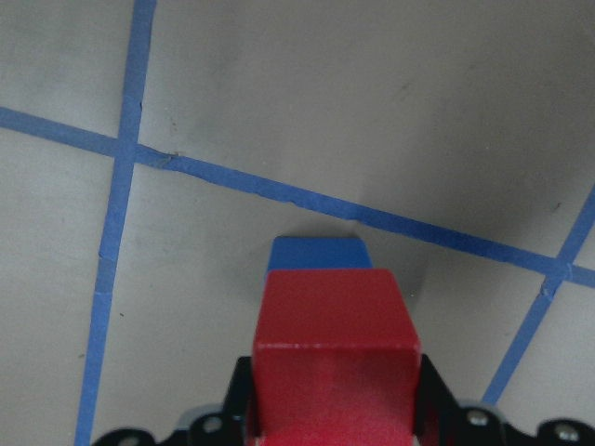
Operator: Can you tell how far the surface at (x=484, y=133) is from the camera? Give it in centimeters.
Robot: 21.0cm, roughly.
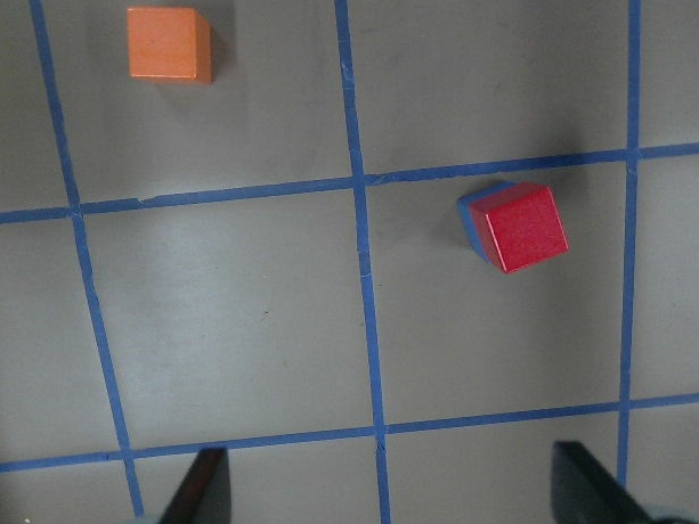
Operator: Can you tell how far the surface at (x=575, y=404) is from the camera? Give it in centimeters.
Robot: 50.8cm, roughly.
